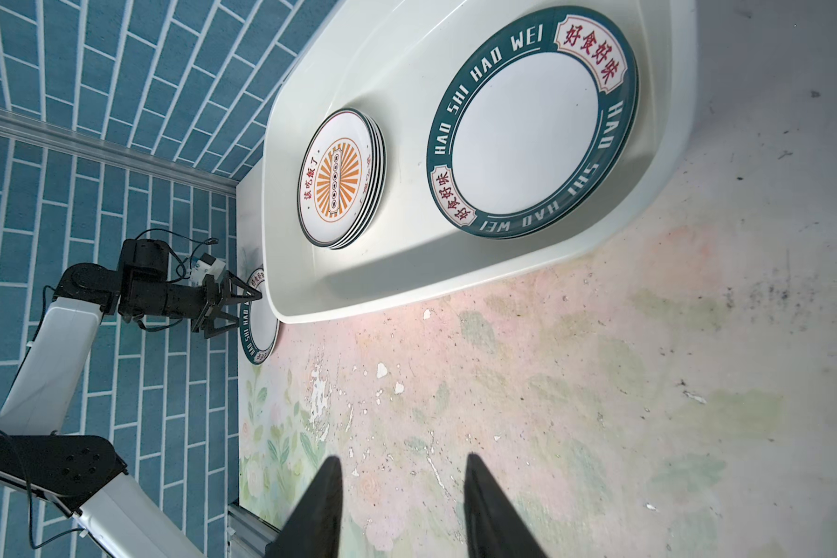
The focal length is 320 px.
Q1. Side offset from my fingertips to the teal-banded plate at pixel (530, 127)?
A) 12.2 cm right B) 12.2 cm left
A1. A)

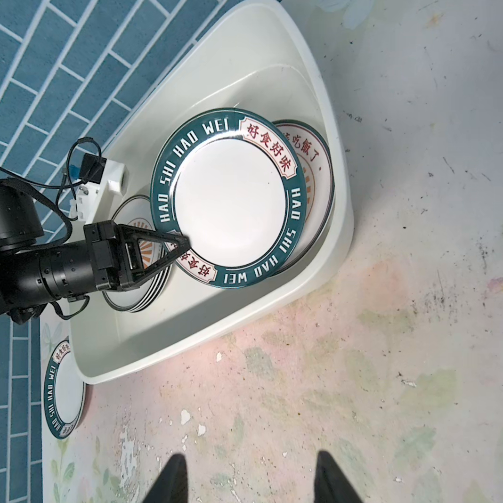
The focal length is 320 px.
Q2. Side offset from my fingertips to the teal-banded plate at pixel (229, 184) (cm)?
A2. 1.2 cm left.

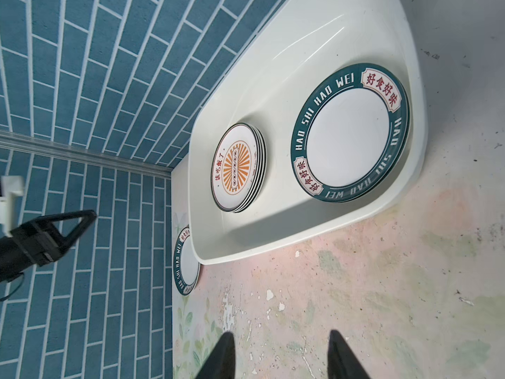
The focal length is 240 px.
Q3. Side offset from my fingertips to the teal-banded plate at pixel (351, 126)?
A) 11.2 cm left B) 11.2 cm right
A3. B)

